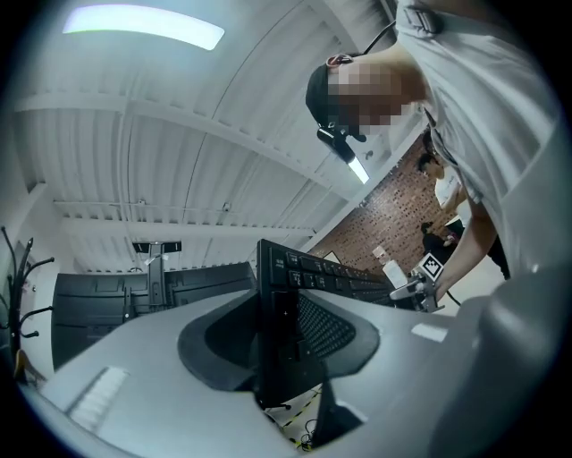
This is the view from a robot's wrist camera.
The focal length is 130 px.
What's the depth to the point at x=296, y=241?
428.3 centimetres
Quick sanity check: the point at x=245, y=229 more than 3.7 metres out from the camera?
no
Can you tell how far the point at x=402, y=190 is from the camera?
260.3 centimetres
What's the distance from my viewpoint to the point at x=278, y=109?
124.8 centimetres
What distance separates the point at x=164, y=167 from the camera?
113.0 centimetres
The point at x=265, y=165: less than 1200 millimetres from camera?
no
